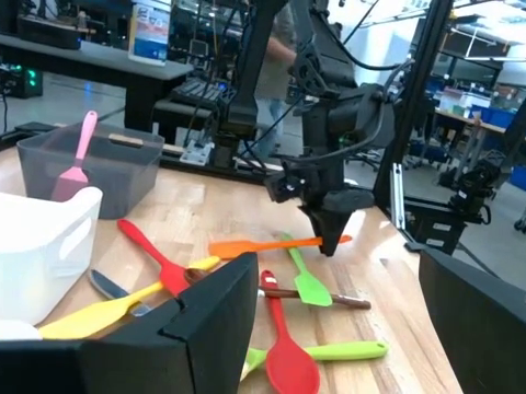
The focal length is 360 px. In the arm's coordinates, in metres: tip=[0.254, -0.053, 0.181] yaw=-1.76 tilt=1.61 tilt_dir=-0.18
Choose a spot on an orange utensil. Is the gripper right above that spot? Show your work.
Orange utensil: at (227, 250)
Where the gripper would land: below the image
Offset right in the image ≈ -0.073 m
Offset up in the image ≈ 0.327 m
Image right, in the arm's axes = (cos(yaw), sin(yaw)) = (cos(-1.76), sin(-1.76)) = (-0.188, -0.982)
Image up, in the arm's axes = (-sin(yaw), cos(yaw)) = (0.982, -0.188)
Move = offset right · image right + offset up · image up = -0.073 · (-0.188, -0.982) + 0.327 · (0.982, -0.188) = (0.335, 0.010) m
Target = tip + move = (0.254, -0.053) + (0.335, 0.010) = (0.589, -0.043) m
Distance to move = √(0.335² + 0.010²) = 0.335 m
Lined up (within 0.02 m)? 0.335 ≥ 0.02, so no
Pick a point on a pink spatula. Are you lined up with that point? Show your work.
Pink spatula: at (73, 181)
Where the gripper would land: below the image
Offset right in the image ≈ -0.275 m
Offset up in the image ≈ 0.326 m
Image right, in the arm's axes = (cos(yaw), sin(yaw)) = (cos(-1.76), sin(-1.76)) = (-0.188, -0.982)
Image up, in the arm's axes = (-sin(yaw), cos(yaw)) = (0.982, -0.188)
Move = offset right · image right + offset up · image up = -0.275 · (-0.188, -0.982) + 0.326 · (0.982, -0.188) = (0.372, 0.209) m
Target = tip + move = (0.254, -0.053) + (0.372, 0.209) = (0.626, 0.156) m
Distance to move = √(0.372² + 0.209²) = 0.427 m
Lined up (within 0.02 m)? 0.427 ≥ 0.02, so no
